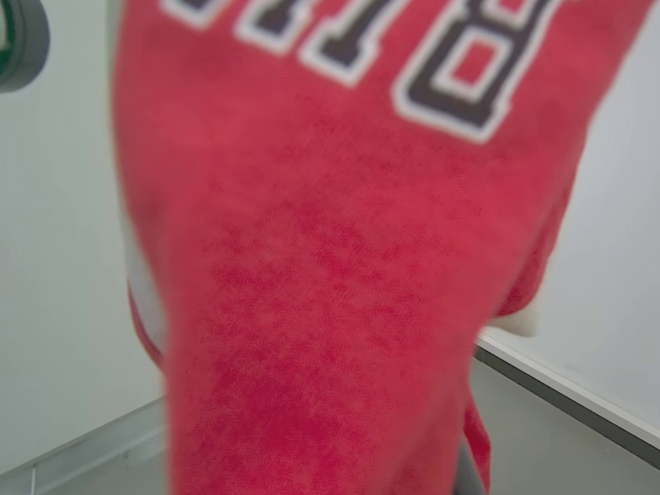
- From the camera, how far is the spot at pixel (26, 255)? Round it.
- 56 centimeters
- I want the one farther from the camera, the spot at pixel (604, 269) or the spot at pixel (625, 93).
- The spot at pixel (604, 269)
- So how far away from us is the spot at pixel (605, 411) in this picture? Round it.
- 61 centimeters
- How much distance separates the camera from the spot at pixel (631, 253)? Round it.
- 51 centimeters
